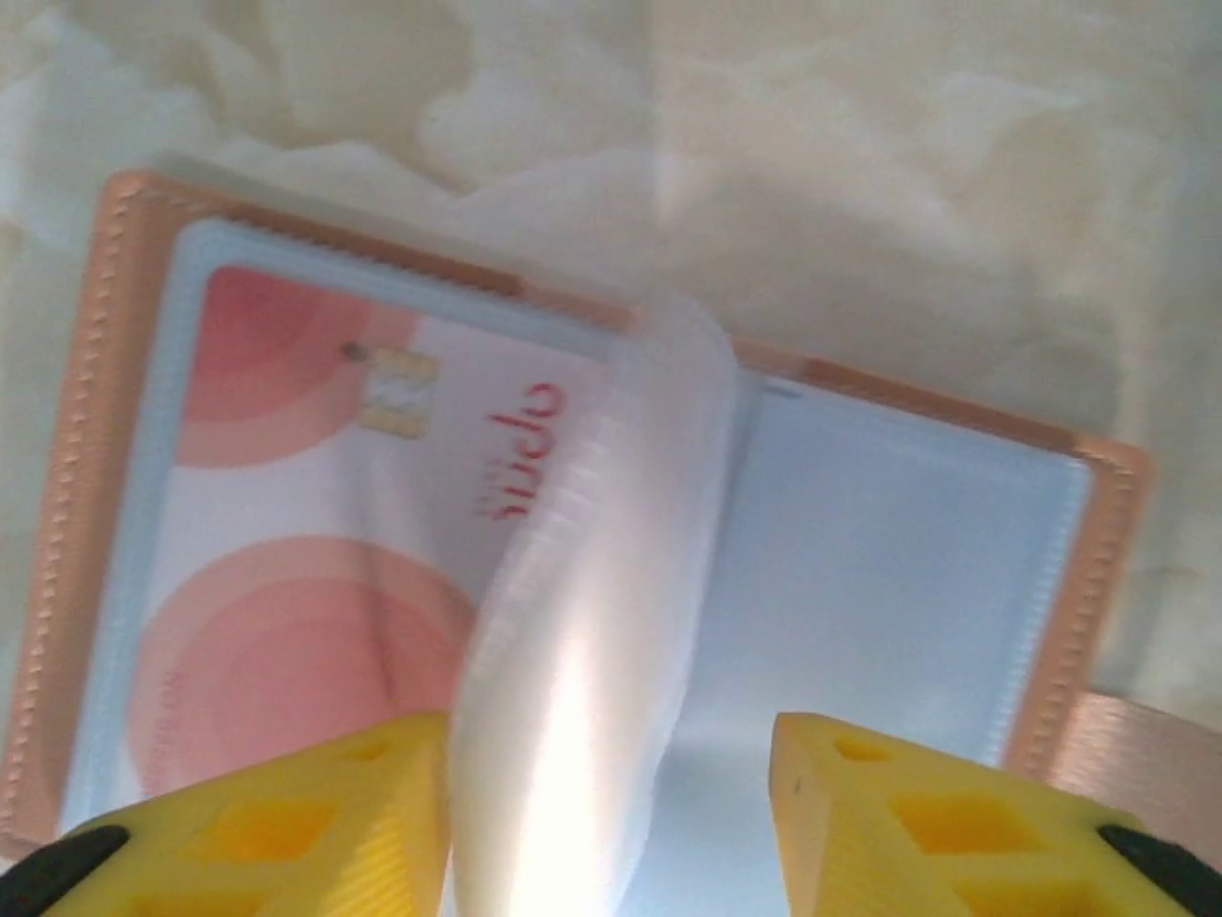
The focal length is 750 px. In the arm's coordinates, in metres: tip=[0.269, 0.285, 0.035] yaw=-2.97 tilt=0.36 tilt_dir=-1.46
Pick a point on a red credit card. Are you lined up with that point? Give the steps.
Red credit card: at (287, 574)
Going straight down, the gripper lands at: (614, 727)
Gap right in the image ≈ -0.045 m
Gap up in the image ≈ 0.019 m
Image right, in the arm's axes = (cos(yaw), sin(yaw)) = (cos(-2.97), sin(-2.97)) = (-0.985, -0.171)
Image up, in the arm's axes = (-sin(yaw), cos(yaw)) = (0.171, -0.985)
Move = gap right * image right + gap up * image up = -0.045 * (-0.985, -0.171) + 0.019 * (0.171, -0.985) = (0.048, -0.011) m
Goal = tip + move = (0.269, 0.285) + (0.048, -0.011) = (0.317, 0.274) m
Length of the move = sqrt(0.048^2 + (-0.011)^2) = 0.049 m
Lined up (within 0.02 m)? 0.049 >= 0.02, so no
